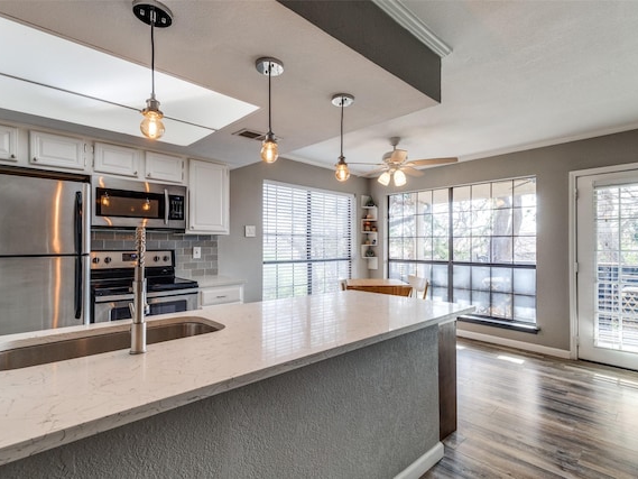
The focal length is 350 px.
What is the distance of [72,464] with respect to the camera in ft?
2.79

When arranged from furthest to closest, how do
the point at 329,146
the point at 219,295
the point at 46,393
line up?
the point at 329,146, the point at 219,295, the point at 46,393

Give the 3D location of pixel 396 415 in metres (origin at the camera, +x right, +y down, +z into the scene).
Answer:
(0.40, 0.91, 1.77)

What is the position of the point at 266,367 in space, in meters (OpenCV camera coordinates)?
(-0.16, 0.38, 1.04)

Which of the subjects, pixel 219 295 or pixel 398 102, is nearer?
pixel 398 102

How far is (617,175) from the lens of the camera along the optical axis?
3.40m

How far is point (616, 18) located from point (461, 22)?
2.55ft

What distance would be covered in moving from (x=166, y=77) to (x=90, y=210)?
1275mm

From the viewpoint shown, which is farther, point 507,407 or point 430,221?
point 430,221

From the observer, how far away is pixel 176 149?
3221 mm

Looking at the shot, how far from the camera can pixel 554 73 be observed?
230cm

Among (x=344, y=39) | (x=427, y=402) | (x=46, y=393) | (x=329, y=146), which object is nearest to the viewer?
(x=46, y=393)

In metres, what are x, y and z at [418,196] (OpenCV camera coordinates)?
(1.51, -0.64, 5.17)

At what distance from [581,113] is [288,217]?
328 cm

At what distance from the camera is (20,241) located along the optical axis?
2327 mm

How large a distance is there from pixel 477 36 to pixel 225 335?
2.00 meters

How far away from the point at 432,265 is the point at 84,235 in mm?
4176

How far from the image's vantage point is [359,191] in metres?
5.55

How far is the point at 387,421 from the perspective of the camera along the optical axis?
67.9 inches

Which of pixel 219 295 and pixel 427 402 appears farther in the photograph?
pixel 219 295

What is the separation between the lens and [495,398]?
2.80m

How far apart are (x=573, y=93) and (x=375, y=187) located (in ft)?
10.5

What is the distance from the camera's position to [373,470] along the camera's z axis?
65.2 inches
